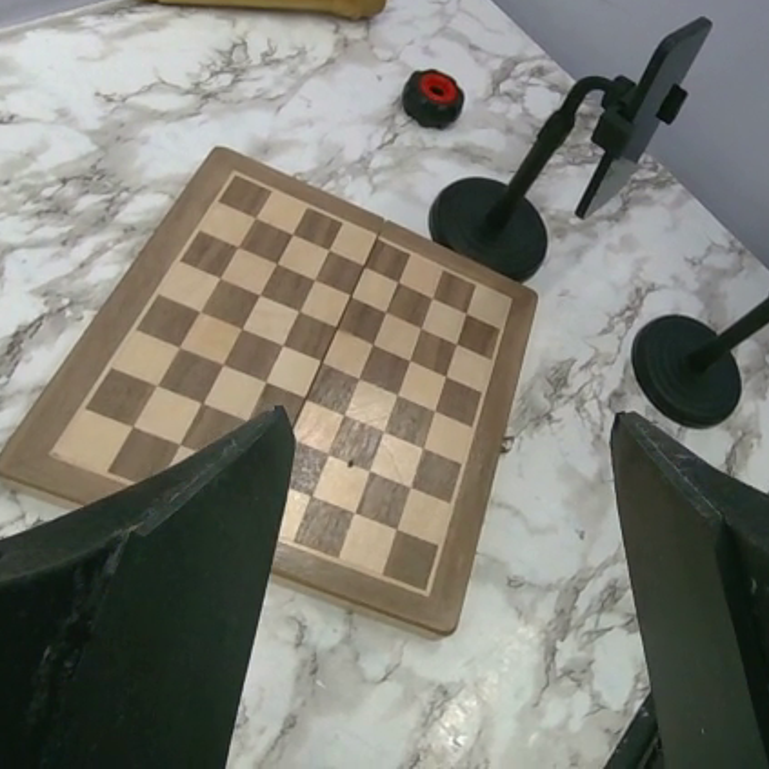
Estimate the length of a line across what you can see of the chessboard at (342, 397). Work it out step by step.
Real size ≈ 28.7 cm
Opposite edges: (100, 310), (498, 453)
Size in pixels = √((498 - 100)² + (453 - 310)²) = 423 px
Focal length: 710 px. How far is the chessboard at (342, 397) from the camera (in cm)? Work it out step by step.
Distance = focal length · real size / size in pixels = 710 · 28.7 / 423 = 48.2 cm
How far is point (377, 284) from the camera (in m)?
0.550
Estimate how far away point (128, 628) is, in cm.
8.2
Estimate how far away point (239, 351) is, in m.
0.482
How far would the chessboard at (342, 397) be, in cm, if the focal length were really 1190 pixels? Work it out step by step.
Distance = focal length · real size / size in pixels = 1190 · 28.7 / 423 = 80.7 cm
